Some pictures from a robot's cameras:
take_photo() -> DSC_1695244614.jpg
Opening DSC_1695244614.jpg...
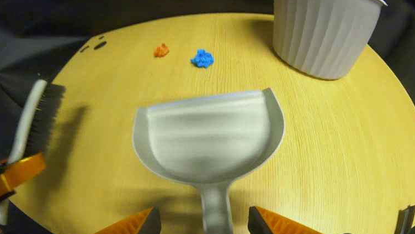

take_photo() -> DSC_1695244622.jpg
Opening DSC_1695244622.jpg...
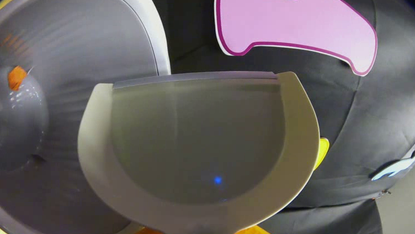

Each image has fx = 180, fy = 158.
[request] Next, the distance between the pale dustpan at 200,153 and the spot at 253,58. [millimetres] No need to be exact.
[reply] Roughly 250 mm.
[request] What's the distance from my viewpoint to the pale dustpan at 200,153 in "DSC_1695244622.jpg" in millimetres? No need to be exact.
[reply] Roughly 151 mm.
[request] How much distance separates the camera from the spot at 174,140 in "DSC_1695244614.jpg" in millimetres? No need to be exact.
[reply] Roughly 245 mm.
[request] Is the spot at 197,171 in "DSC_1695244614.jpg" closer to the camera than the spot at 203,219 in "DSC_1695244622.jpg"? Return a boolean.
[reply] False
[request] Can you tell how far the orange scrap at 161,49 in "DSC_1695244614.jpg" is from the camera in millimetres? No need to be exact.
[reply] Roughly 374 mm.
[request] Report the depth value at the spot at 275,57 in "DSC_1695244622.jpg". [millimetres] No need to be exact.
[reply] Roughly 307 mm.
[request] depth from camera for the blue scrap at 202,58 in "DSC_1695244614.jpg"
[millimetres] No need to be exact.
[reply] Roughly 326 mm.
